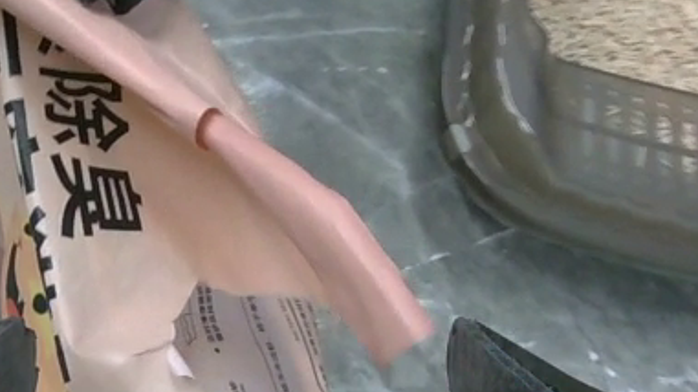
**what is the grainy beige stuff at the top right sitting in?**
the grainy beige stuff is in a dark grey plastic tray.

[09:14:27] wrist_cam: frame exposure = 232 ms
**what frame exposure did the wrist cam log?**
the wrist cam logged a frame exposure of 232 ms.

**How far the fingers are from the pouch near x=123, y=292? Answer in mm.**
37mm.

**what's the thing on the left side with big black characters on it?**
a printed beige-pink bag

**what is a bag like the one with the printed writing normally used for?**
it's used to hold and store a product until it's needed.

